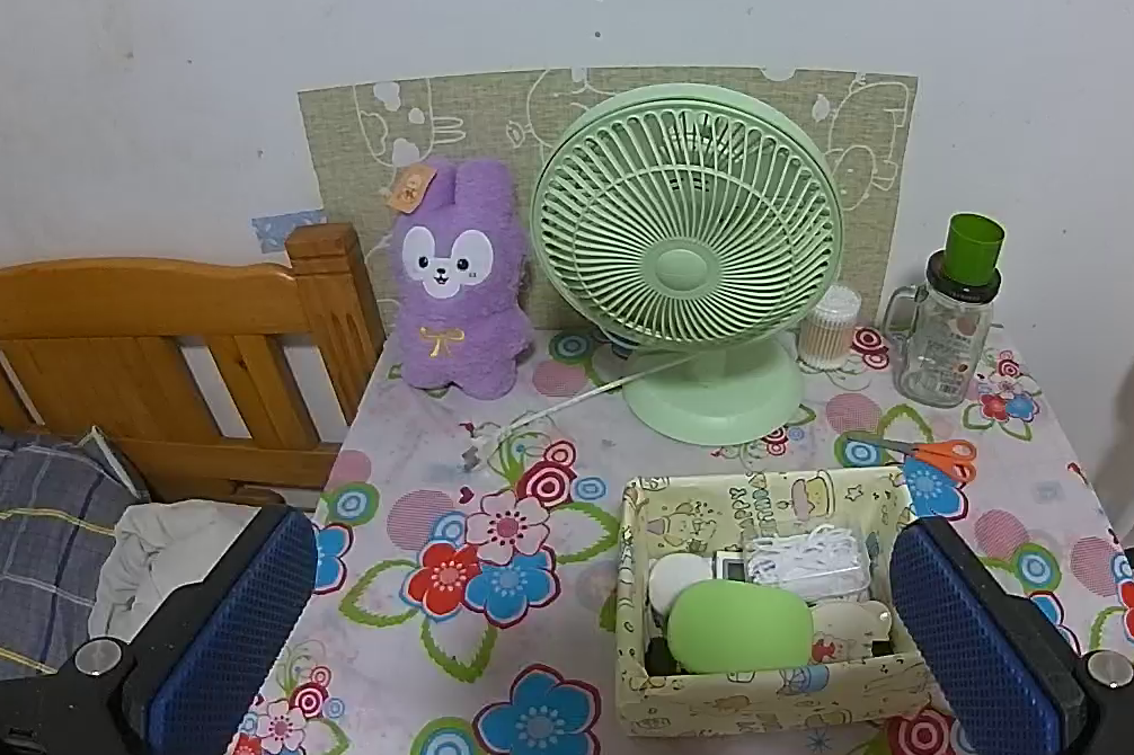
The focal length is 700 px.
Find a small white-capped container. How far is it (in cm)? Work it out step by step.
Position in the image: (831, 328)
Endpoints: (815, 370), (839, 284)
Apparent size = √((839 − 815)² + (370 − 284)²) = 89 px
Real size ≈ 9.2 cm
Depth = focal length × real size ÷ apparent size = 700 × 9.2 ÷ 89 = 72.4 cm
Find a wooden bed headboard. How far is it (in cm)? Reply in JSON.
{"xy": [127, 346], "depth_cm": 77.1}
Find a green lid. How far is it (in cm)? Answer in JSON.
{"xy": [974, 250], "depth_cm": 53.6}
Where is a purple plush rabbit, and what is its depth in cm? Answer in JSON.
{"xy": [460, 291], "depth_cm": 63.0}
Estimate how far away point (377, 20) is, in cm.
57.6
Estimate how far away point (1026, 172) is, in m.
0.639
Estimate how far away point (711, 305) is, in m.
0.480
